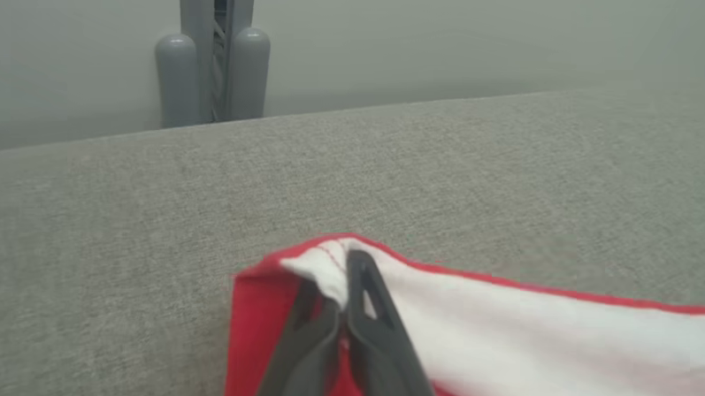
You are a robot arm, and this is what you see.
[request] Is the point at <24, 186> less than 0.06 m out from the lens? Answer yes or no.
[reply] no
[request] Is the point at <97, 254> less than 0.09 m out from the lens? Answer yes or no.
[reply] no
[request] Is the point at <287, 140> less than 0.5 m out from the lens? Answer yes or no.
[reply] yes
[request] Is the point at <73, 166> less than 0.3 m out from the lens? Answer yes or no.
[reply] yes
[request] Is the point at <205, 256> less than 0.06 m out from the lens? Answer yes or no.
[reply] no
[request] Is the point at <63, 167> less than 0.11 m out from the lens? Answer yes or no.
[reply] no
